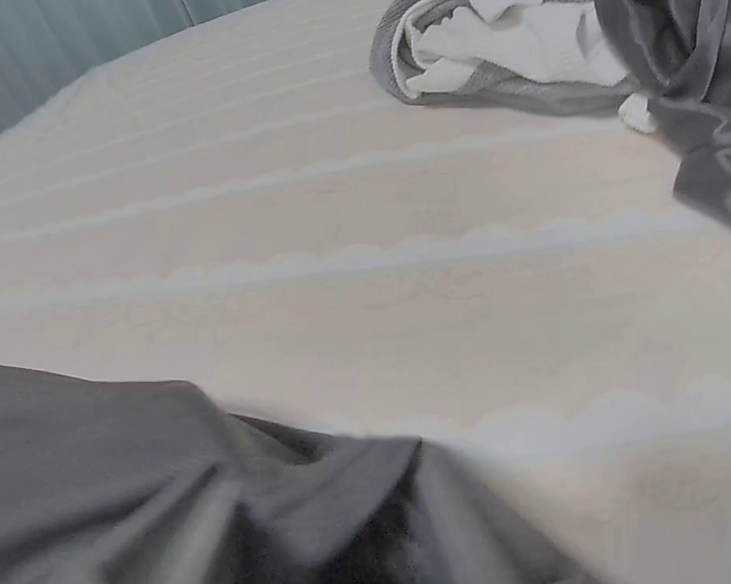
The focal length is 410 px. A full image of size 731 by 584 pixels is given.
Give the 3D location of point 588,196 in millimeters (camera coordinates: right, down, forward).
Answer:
(95, -38, 158)

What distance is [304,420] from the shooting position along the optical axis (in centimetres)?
12.7

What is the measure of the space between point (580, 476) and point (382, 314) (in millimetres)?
81

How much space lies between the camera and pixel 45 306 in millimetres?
207

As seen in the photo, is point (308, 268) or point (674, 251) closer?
point (674, 251)

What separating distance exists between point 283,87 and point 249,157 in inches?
4.90

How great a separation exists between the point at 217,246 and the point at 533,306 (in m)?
0.150

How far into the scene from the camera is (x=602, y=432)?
0.336ft

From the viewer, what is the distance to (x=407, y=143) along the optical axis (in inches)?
8.56

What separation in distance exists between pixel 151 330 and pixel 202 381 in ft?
0.149

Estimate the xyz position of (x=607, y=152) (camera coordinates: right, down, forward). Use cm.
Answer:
(11.6, -6.3, 17.2)

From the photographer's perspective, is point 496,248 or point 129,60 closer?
point 496,248

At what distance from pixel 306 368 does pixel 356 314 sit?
0.027 meters

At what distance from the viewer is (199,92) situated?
41.4cm

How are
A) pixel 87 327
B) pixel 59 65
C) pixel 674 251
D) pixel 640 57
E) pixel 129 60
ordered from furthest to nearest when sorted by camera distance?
pixel 59 65 > pixel 129 60 > pixel 87 327 > pixel 640 57 > pixel 674 251

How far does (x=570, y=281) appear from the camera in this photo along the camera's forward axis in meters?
0.135

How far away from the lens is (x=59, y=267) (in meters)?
0.232

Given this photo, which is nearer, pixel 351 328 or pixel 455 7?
pixel 351 328

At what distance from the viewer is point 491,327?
0.435ft

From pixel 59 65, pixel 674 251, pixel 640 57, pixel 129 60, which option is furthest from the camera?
pixel 59 65

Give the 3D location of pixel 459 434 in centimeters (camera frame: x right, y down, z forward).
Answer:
(2.7, 4.0, 11.4)

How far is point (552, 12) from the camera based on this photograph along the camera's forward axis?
0.173 metres

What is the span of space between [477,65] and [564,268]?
0.434 ft
